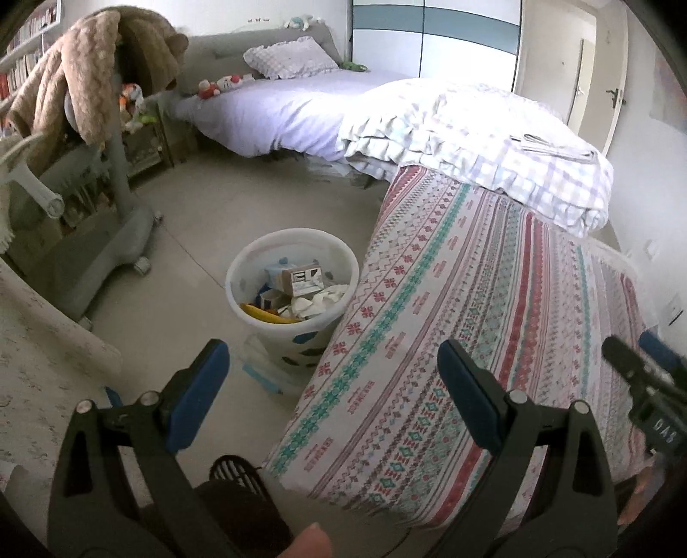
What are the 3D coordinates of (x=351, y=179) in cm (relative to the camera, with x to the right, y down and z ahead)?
(7.8, -37.6, 105.4)

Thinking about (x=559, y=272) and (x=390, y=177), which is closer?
(x=559, y=272)

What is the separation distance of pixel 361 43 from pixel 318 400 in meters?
3.033

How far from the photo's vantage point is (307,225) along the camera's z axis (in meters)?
0.907

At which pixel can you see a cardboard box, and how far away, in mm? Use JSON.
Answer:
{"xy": [297, 278], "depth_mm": 341}

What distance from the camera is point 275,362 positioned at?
431 mm

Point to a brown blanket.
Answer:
(90, 73)

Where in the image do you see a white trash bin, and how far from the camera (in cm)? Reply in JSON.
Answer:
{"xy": [339, 262], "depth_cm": 40.6}

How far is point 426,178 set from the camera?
0.517 m

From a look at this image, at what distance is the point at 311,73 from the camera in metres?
1.385

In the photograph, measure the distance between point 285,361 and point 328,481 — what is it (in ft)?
0.761

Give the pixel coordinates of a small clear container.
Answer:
(266, 365)

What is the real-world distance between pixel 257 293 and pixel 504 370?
0.379m

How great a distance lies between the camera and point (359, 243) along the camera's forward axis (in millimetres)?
845

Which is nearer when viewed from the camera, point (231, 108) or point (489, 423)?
point (489, 423)

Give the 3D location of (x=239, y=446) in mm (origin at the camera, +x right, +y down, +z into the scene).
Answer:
(-193, 363, 431)

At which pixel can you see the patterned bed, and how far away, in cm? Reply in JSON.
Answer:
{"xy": [494, 309], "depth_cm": 30.2}

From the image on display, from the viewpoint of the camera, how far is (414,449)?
0.642ft

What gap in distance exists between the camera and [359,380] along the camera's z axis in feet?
0.811

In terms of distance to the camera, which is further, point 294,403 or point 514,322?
point 294,403

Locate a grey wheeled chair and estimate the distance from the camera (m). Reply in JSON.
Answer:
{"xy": [106, 241], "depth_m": 0.695}

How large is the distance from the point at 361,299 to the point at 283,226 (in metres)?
0.651

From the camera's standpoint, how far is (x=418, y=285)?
33.2cm
